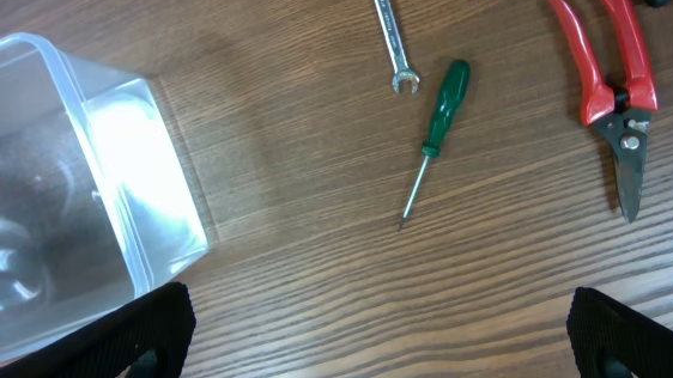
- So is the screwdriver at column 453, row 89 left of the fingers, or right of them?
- To grasp the screwdriver at column 453, row 89, the jaws have to slide right.
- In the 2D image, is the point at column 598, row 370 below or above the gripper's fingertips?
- The point at column 598, row 370 appears below the gripper's fingertips in the 2D image.
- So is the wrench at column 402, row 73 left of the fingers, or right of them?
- To grasp the wrench at column 402, row 73, the jaws have to slide right.
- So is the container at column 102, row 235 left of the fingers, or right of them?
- To grasp the container at column 102, row 235, the jaws have to slide left.
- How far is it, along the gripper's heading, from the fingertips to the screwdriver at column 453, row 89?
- Moving straight along its axis, the tool tip reaches the level of the screwdriver at column 453, row 89 after 20.6 cm.
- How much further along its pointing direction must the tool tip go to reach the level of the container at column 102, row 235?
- Projected onto the approach axis, the distance from the fingertips to the container at column 102, row 235 comes to 21.0 cm.
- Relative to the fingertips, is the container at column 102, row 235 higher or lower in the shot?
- The container at column 102, row 235 is higher in the shot.
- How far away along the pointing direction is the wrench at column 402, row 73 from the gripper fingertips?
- Measured along the approach axis, the fingertips are short of the wrench at column 402, row 73 by 22.6 cm.
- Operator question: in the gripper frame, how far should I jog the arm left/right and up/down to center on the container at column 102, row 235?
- The sideways and vertical offset from the gripper's axis to the container at column 102, row 235 is 24.8 cm left and 13.0 cm down.
